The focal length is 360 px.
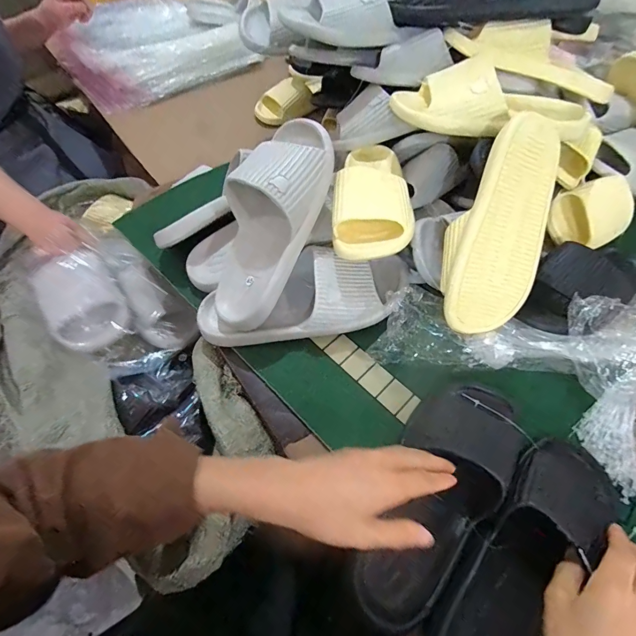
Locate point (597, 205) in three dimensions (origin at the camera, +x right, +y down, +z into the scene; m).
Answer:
(0.414, -0.166, 0.533)

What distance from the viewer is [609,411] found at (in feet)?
1.37

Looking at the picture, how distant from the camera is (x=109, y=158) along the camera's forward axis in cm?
106.0

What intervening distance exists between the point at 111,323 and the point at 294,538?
1.327ft

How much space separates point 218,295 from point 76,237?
26.9cm

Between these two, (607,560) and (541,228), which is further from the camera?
(541,228)

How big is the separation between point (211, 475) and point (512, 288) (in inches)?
15.15

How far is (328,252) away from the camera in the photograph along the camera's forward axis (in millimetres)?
483

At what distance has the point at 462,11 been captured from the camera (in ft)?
1.60

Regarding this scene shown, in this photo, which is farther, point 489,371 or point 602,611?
point 489,371

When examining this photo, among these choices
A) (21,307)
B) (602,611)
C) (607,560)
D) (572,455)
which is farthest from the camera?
(21,307)

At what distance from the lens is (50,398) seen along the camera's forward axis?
0.47 metres

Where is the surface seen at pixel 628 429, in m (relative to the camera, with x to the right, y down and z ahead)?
(0.351, 0.126, 0.408)

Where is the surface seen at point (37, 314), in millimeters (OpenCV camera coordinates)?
(-408, -5, 524)

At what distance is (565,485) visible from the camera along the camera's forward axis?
0.36 metres

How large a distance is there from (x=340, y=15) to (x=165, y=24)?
0.78 meters

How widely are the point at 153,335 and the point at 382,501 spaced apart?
1.382 feet

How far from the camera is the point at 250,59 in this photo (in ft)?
3.10

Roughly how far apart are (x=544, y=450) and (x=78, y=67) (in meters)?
1.14

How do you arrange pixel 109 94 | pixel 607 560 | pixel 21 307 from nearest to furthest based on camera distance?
pixel 607 560 < pixel 21 307 < pixel 109 94

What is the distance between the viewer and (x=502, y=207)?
406 millimetres

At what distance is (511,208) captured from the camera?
409mm
